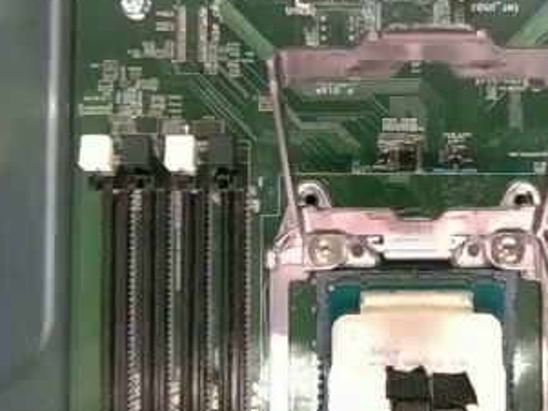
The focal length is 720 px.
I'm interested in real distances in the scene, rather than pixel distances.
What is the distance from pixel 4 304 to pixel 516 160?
0.129 m

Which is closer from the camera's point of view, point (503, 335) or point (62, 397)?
point (503, 335)

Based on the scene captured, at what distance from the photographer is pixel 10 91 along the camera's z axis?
0.176 m

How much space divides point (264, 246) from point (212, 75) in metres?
0.048

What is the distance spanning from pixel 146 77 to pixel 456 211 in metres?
0.090

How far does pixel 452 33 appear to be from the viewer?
176 mm

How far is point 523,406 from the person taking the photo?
0.185 m

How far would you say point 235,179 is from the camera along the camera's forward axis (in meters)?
0.193

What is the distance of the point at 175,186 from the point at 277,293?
3.8cm

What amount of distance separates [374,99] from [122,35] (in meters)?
0.070

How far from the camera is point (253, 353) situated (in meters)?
0.196

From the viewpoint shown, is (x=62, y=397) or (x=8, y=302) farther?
(x=62, y=397)

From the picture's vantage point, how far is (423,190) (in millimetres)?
188

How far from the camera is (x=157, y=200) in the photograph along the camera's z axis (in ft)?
0.638

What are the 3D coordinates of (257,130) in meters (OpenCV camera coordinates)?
(-0.004, -0.020, 0.194)

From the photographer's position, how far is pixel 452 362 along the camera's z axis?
0.589 ft

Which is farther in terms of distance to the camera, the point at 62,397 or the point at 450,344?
the point at 62,397

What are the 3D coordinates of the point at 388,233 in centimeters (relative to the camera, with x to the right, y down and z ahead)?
(2.9, 0.7, 18.5)

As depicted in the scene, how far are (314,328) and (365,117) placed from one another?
57mm

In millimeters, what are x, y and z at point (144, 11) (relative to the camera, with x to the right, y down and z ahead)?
(-34, -52, 196)

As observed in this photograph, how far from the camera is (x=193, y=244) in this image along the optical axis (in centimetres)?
19.6
